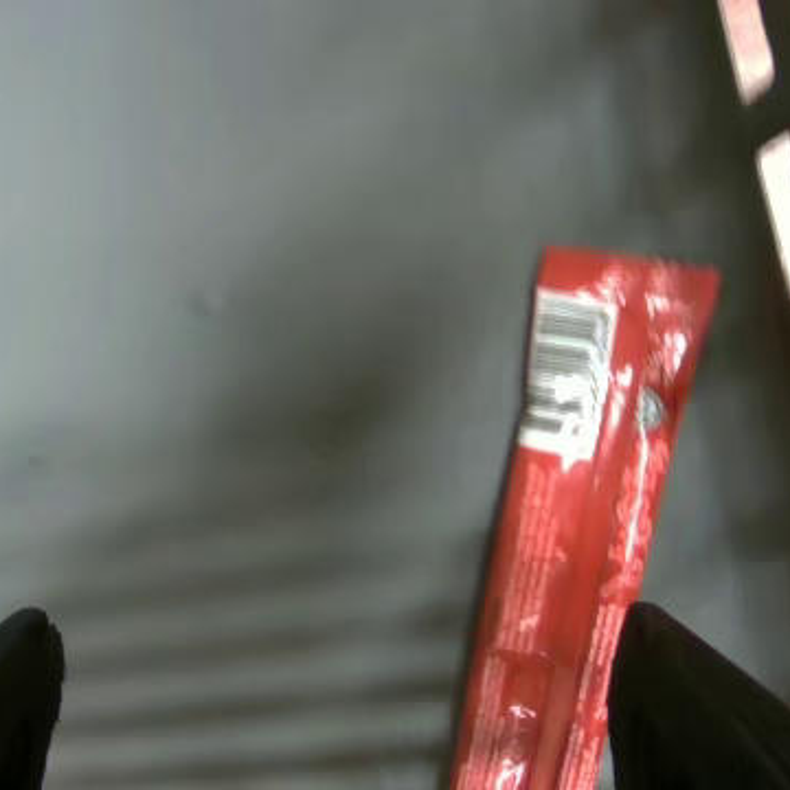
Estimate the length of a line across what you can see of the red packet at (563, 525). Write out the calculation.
Actual size: about 3.0 cm
Edges: (502, 514), (649, 541)
Size in pixels = sqrt((649 - 502)^2 + (541 - 514)^2) = 149 px
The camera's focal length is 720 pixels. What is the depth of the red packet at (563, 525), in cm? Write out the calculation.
Distance = focal length * actual size / size in pixels = 720 * 3.0 / 149 = 14.5 cm
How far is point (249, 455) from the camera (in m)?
0.17
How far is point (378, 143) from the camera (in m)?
0.16
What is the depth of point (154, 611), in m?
0.18
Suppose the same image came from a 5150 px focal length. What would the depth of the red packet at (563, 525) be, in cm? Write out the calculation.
Distance = focal length * actual size / size in pixels = 5150 * 3.0 / 149 = 103.7 cm
